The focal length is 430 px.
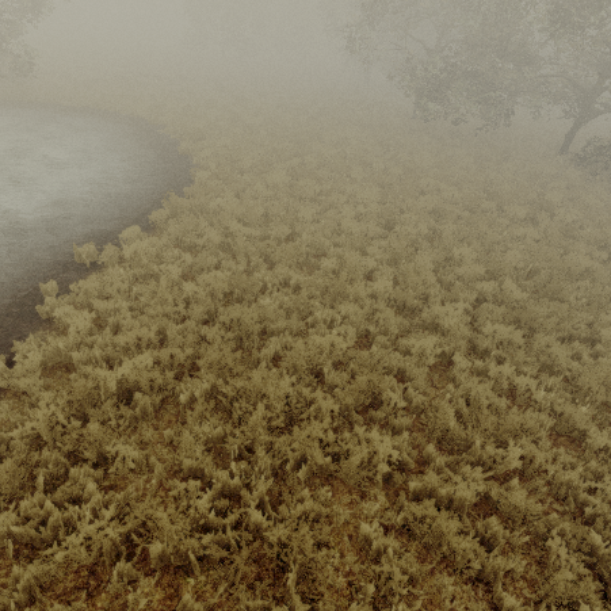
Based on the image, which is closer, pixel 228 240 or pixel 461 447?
pixel 461 447

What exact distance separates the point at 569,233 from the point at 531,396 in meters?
8.58

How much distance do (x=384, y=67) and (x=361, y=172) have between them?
25.5 meters

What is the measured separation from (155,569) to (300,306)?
487cm

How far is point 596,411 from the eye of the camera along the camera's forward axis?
6.89 m

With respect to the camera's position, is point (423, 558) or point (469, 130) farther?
point (469, 130)

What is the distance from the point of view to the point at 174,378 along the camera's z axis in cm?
647

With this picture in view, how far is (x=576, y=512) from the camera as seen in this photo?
575cm

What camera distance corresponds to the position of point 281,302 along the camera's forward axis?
810 centimetres

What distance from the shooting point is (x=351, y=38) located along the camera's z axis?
2320 cm

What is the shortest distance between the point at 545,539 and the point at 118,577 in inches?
182

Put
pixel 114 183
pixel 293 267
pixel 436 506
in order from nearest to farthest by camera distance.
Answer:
pixel 436 506, pixel 293 267, pixel 114 183

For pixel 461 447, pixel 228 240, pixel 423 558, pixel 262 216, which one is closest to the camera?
pixel 423 558

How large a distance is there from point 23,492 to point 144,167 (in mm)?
12187

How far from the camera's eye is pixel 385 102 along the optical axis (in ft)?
102

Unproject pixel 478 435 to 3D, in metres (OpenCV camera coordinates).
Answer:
(2.33, 1.75, 6.24)

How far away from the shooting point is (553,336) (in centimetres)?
846

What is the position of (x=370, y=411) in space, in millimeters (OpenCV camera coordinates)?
(896, 1482, 6351)

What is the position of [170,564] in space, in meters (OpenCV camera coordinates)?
(-1.38, 2.59, 4.39)

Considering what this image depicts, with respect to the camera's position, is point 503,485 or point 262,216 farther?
point 262,216

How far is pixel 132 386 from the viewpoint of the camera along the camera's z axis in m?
5.93
